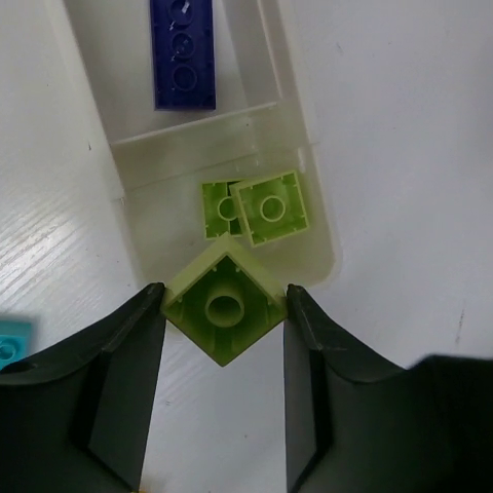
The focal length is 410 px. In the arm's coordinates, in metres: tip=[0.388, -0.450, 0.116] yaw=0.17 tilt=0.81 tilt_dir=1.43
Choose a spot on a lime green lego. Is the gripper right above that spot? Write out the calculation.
Lime green lego: pixel (224, 300)
Where the gripper would land: (215, 295)
Error right in the image: about 0.003 m
Error up in the image: about -0.002 m
Image right, in the arm's axes = (cos(yaw), sin(yaw)) = (cos(0.17), sin(0.17)) = (0.986, 0.169)
Image up, in the arm's axes = (-sin(yaw), cos(yaw)) = (-0.169, 0.986)
Move = error right * image right + error up * image up = 0.003 * (0.986, 0.169) + (-0.002) * (-0.169, 0.986) = (0.003, -0.001) m
New position = tip + move = (0.388, -0.450) + (0.003, -0.001) = (0.391, -0.451) m
Distance to move = sqrt(0.003^2 + (-0.001)^2) = 0.003 m
Lined up (within 0.02 m)? 0.003 < 0.02, so yes
